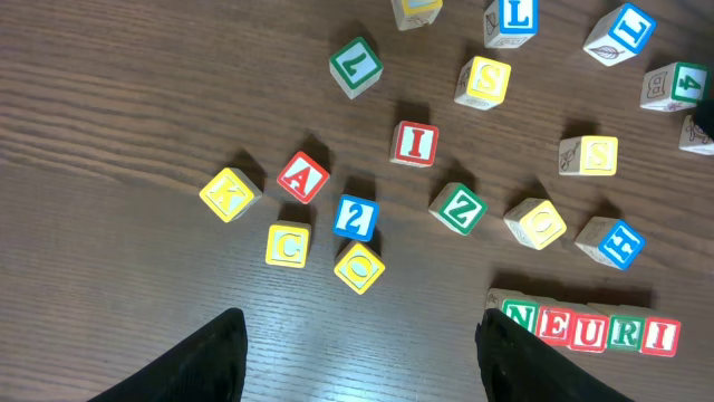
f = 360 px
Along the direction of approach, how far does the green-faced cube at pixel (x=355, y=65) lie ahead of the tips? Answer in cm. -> 21 centimeters
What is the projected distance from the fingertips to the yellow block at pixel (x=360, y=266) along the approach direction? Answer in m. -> 0.16 meters
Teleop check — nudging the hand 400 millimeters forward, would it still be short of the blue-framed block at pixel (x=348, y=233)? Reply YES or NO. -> NO
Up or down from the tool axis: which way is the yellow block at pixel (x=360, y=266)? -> down
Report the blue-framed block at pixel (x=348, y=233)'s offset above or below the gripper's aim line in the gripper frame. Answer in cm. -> 7 centimeters down
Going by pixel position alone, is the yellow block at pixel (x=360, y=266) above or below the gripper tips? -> above
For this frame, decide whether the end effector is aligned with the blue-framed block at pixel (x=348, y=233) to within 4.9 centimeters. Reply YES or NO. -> NO
